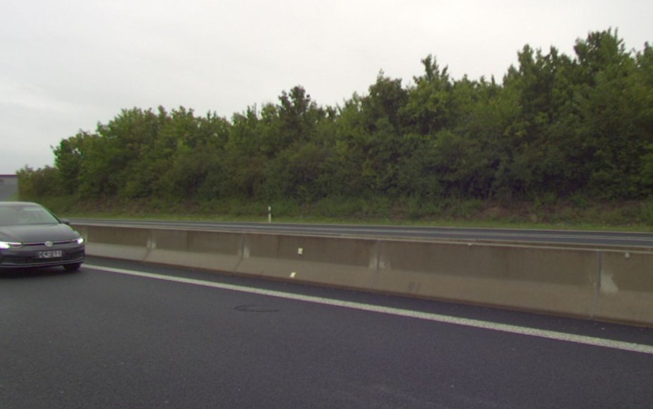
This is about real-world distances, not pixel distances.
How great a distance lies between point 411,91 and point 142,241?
3323cm

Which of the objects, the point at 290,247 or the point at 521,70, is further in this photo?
the point at 521,70

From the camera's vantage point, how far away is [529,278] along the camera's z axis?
7813 millimetres

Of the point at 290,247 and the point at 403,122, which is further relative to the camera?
the point at 403,122

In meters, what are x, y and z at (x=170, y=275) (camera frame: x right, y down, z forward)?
(-3.06, 1.37, 12.74)

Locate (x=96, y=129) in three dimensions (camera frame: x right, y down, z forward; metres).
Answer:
(-24.70, -7.86, 69.54)

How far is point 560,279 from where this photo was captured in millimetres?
7526

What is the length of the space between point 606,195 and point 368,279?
27426mm

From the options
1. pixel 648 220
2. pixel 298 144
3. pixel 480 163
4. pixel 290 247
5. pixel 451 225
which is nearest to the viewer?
pixel 290 247

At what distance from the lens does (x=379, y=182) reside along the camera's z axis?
139 ft

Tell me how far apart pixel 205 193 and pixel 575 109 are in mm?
33081

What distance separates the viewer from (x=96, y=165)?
219ft

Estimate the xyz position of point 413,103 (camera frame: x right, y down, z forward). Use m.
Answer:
(6.14, -6.91, 43.41)

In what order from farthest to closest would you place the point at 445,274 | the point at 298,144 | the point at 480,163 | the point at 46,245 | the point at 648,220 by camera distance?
1. the point at 298,144
2. the point at 480,163
3. the point at 648,220
4. the point at 46,245
5. the point at 445,274

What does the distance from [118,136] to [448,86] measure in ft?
129

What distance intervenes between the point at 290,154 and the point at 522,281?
41380mm

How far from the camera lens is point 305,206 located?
1839 inches

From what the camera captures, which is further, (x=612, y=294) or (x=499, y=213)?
(x=499, y=213)

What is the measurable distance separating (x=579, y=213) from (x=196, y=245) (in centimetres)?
2496

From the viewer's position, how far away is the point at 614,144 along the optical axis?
32.2 metres

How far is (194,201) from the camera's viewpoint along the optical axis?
56.9 meters

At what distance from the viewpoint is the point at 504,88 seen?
46.2 m

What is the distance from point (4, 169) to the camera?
5676 cm
